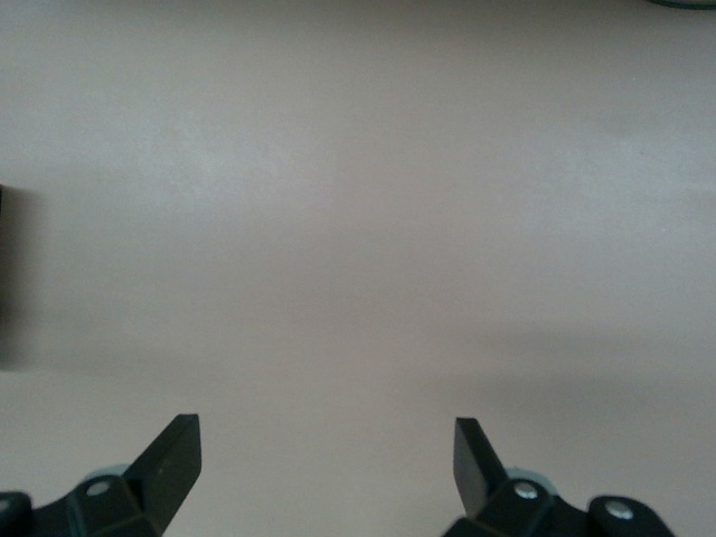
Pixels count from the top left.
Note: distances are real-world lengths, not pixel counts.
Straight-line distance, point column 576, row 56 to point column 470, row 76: 13 centimeters.
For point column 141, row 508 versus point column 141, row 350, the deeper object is point column 141, row 350.
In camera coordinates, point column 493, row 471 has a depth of 11 centimeters.
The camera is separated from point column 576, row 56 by 53 centimeters.
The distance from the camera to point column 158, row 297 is 58 centimeters.
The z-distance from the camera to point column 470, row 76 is 54 centimeters.
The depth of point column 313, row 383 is 58 centimeters.
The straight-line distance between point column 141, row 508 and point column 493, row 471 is 9 centimeters.
